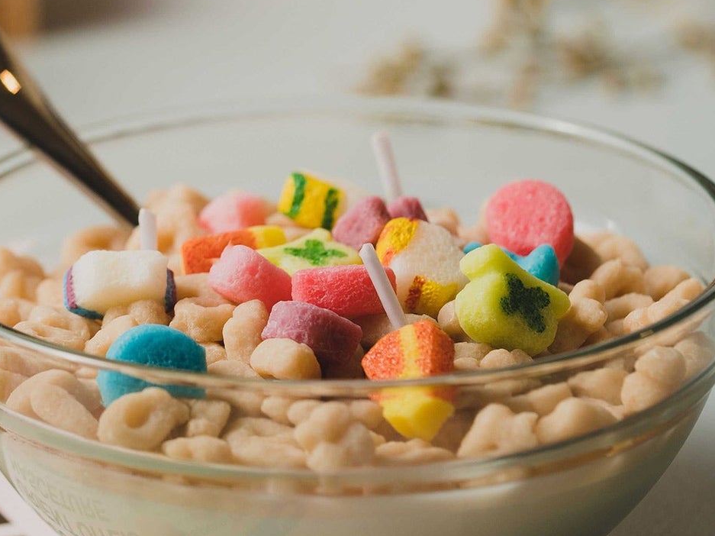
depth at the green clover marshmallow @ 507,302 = 36.2 centimeters
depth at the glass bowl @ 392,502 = 33.6 centimeters
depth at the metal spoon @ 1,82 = 46.2 centimeters
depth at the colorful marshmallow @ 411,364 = 35.3 centimeters
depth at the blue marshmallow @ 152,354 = 35.4 centimeters
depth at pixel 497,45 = 67.8 centimeters
